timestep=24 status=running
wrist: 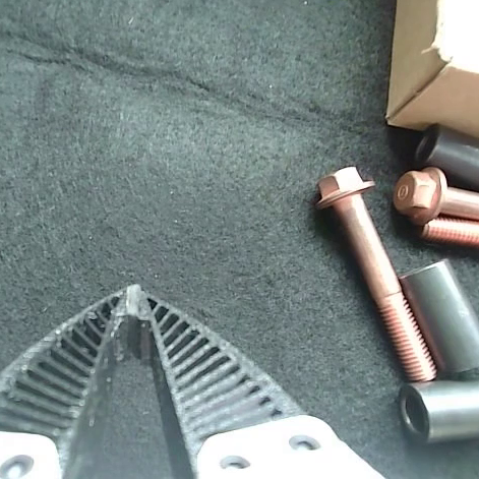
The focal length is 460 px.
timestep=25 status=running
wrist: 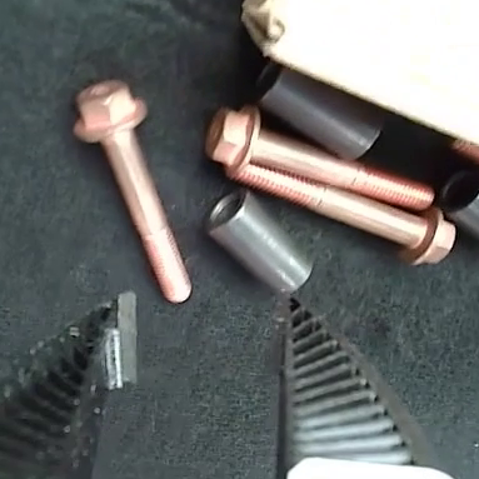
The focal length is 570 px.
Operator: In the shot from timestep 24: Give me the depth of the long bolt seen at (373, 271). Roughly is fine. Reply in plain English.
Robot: It's 0.16 m away.
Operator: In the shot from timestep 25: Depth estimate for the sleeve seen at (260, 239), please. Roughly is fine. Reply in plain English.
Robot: Estimated at 0.17 m.
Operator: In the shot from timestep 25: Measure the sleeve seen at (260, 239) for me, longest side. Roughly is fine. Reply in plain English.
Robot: 0.04 m.
